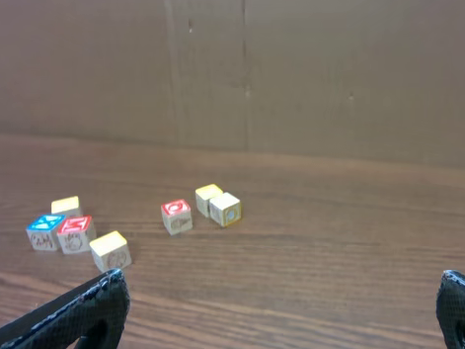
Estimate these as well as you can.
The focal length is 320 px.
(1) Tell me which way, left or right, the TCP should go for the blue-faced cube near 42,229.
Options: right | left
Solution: left
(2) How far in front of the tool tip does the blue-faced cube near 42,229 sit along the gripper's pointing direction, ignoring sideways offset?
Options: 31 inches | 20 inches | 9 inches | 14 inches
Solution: 9 inches
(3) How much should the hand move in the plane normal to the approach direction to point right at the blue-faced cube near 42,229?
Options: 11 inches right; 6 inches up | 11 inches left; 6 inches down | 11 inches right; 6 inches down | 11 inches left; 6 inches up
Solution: 11 inches left; 6 inches down
